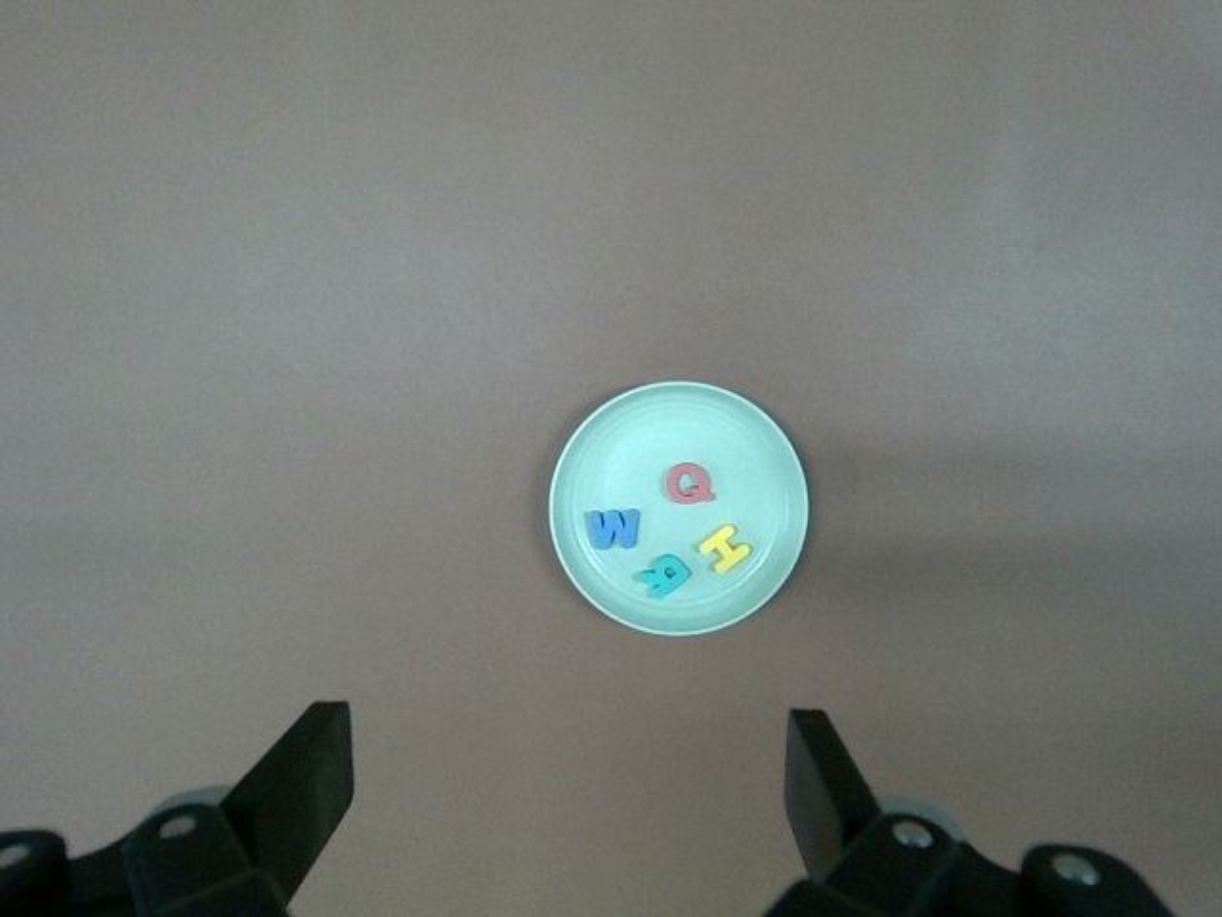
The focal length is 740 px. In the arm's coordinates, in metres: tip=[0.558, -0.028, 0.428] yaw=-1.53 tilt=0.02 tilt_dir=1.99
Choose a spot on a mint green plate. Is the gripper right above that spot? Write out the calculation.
Mint green plate: at (617, 463)
Where the gripper would land: (617, 492)
Offset right in the image ~ 0.001 m
Offset up in the image ~ 0.023 m
Image right, in the arm's axes = (cos(yaw), sin(yaw)) = (cos(-1.53), sin(-1.53)) = (0.041, -0.999)
Image up, in the arm's axes = (-sin(yaw), cos(yaw)) = (0.999, 0.041)
Move = offset right * image right + offset up * image up = 0.001 * (0.041, -0.999) + 0.023 * (0.999, 0.041) = (0.023, 0.000) m
Target = tip + move = (0.558, -0.028) + (0.023, 0.000) = (0.581, -0.028) m
Length of the move = sqrt(0.023**2 + 0.000**2) = 0.023 m
Lined up (within 0.02 m)? 0.023 >= 0.02, so no
